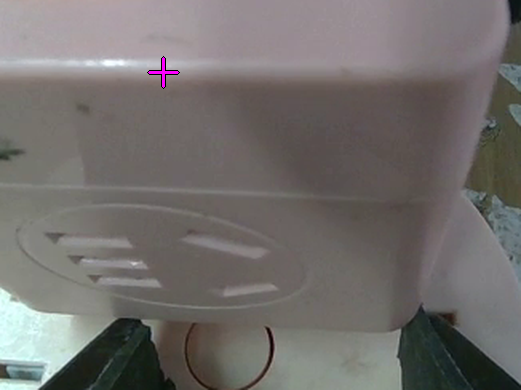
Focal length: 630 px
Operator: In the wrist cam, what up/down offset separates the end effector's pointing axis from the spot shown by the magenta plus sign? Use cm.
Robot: Up by 6 cm.
